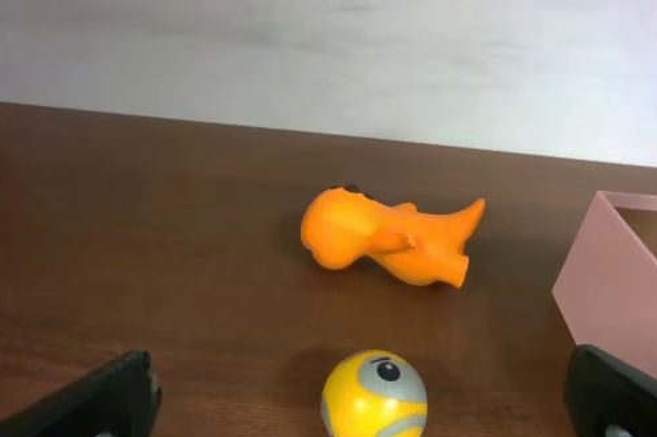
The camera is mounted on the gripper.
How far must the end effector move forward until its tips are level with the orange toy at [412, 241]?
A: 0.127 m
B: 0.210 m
B: 0.210 m
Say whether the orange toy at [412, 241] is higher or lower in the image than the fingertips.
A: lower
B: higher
B: higher
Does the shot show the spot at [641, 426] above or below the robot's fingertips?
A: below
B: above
A: below
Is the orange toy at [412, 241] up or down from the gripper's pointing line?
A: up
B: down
B: down
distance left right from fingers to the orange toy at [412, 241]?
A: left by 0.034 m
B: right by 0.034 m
B: right by 0.034 m
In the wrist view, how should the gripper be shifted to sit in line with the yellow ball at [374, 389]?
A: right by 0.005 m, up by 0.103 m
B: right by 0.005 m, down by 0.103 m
B: right by 0.005 m, down by 0.103 m
